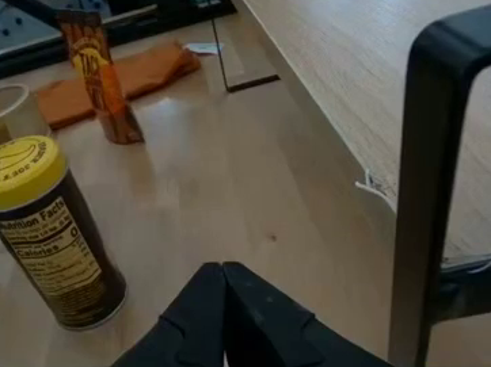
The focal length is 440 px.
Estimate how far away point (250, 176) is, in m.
0.340
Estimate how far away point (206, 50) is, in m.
0.565
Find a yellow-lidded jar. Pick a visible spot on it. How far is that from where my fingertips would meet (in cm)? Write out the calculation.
Where the fingertips would meet: at (225, 281), depth ≈ 10.9 cm
Yellow-lidded jar: at (23, 190), depth ≈ 20.5 cm
Ahead = object depth − fingertip depth = 20.5 − 10.9 = 9.6 cm
Right of the fingertips ≈ -8.5 cm
Down from the fingertips ≈ -2.6 cm
Total distance = √(ahead² + right² + down²) = √(9.6² + (-8.5)² + (-2.6)²) = 13.1 cm
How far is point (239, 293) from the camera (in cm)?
8.5
